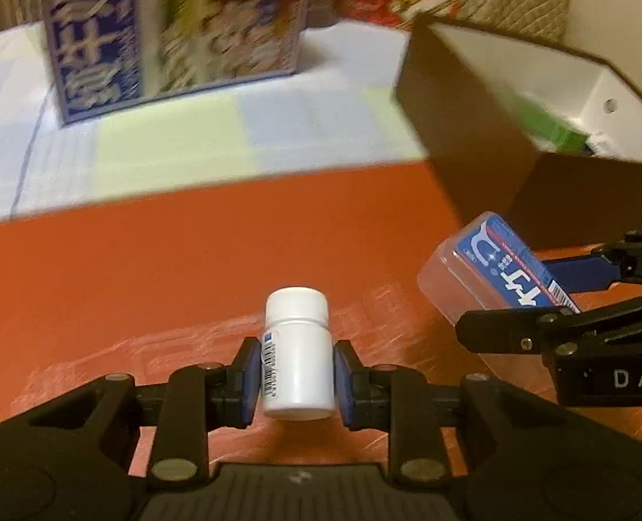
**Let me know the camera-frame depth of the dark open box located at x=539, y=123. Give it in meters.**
0.453 m

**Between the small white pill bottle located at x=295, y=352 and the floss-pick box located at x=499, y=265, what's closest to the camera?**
the small white pill bottle

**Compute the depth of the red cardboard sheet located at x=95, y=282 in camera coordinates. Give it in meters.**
0.269 m

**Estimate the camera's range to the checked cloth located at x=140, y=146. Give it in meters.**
0.357 m

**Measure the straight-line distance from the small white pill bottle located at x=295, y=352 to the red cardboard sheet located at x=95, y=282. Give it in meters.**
0.198 m

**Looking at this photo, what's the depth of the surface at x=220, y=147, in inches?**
14.7 in

